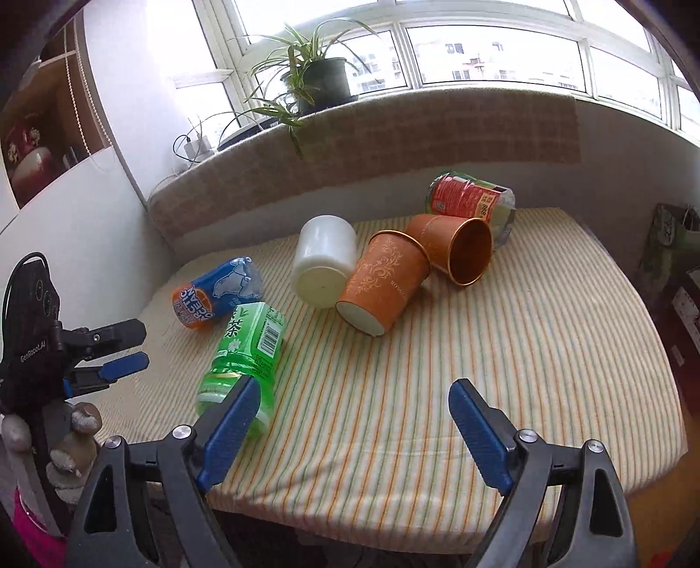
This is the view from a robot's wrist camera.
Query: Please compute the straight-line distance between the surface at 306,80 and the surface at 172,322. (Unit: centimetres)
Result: 53 cm
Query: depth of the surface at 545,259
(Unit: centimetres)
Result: 26 cm
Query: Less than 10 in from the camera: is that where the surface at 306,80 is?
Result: no
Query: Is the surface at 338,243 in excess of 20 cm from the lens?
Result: yes
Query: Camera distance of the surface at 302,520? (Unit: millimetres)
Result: 153 mm
